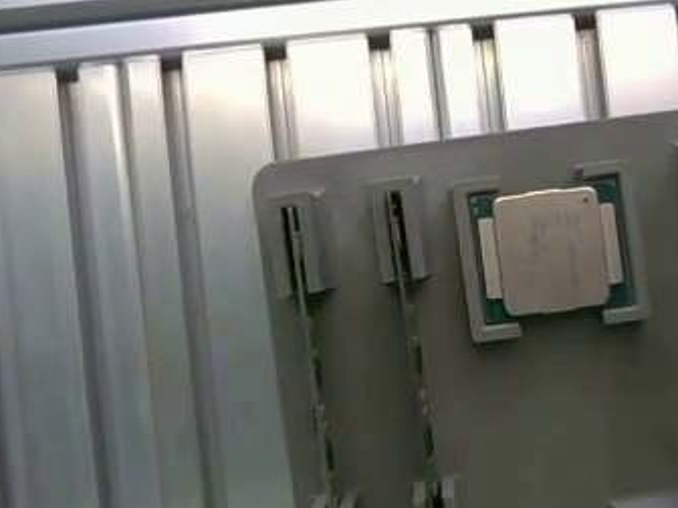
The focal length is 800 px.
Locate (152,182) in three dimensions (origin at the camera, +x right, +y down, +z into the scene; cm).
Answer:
(-7.0, -2.7, 31.7)

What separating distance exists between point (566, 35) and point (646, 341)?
12.1cm

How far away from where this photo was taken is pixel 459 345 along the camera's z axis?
28.9 cm

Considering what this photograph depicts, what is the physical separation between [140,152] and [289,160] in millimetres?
57

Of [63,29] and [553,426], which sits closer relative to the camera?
[553,426]

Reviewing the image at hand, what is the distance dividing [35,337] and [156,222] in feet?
0.206

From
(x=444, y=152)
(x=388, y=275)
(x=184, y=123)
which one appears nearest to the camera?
(x=388, y=275)

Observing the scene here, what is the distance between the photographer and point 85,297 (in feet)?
1.052

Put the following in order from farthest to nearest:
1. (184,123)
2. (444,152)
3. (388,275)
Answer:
(184,123) > (444,152) > (388,275)

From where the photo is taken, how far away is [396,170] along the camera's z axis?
0.971 feet

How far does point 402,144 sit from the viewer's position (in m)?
0.297

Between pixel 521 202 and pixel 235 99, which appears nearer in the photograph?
pixel 521 202

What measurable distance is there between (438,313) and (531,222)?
48 mm

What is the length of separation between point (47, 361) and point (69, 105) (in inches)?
3.91

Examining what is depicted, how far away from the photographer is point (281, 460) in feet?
0.996

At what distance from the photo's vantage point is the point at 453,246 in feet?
0.950

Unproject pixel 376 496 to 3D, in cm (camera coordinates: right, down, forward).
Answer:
(1.4, 8.9, 29.2)

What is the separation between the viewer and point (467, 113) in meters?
0.301

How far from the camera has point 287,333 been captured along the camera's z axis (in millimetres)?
299

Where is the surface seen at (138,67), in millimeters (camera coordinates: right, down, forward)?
(-76, -72, 318)

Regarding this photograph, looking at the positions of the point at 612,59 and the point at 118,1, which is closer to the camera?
the point at 612,59

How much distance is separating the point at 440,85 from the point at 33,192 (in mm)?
161

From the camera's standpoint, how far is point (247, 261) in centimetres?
30.9
